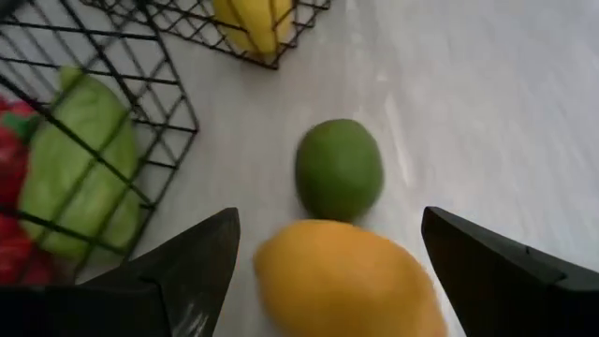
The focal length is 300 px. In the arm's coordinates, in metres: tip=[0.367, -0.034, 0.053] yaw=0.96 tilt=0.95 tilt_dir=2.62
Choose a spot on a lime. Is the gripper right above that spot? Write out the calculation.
Lime: at (339, 168)
Spot straight below the gripper: (332, 228)
Gap right in the picture ≈ 0.004 m
Gap up in the picture ≈ 0.029 m
Picture right, in the arm's axes = (cos(yaw), sin(yaw)) = (cos(0.96), sin(0.96)) = (0.574, 0.819)
Picture up, in the arm's axes = (-sin(yaw), cos(yaw)) = (-0.819, 0.574)
Move = gap right × picture right + gap up × picture up = 0.004 × (0.574, 0.819) + 0.029 × (-0.819, 0.574) = (-0.021, 0.020) m
New position = tip + move = (0.367, -0.034) + (-0.021, 0.020) = (0.346, -0.014) m
Distance to move = √((-0.021)² + 0.020²) = 0.029 m
Lined up (within 0.02 m)? 0.029 ≥ 0.02, so no
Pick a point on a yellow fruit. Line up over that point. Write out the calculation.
Yellow fruit: at (348, 279)
Spot straight below the gripper: (332, 228)
Gap right in the picture ≈ 0.004 m
Gap up in the picture ≈ -0.020 m
Picture right, in the arm's axes = (cos(yaw), sin(yaw)) = (cos(0.96), sin(0.96)) = (0.574, 0.819)
Picture up, in the arm's axes = (-sin(yaw), cos(yaw)) = (-0.819, 0.574)
Move = gap right × picture right + gap up × picture up = 0.004 × (0.574, 0.819) + (-0.020) × (-0.819, 0.574) = (0.019, -0.008) m
New position = tip + move = (0.367, -0.034) + (0.019, -0.008) = (0.386, -0.042) m
Distance to move = √(0.019² + (-0.008)²) = 0.021 m
Lined up before moving (within 0.02 m)? 0.021 ≥ 0.02, so no
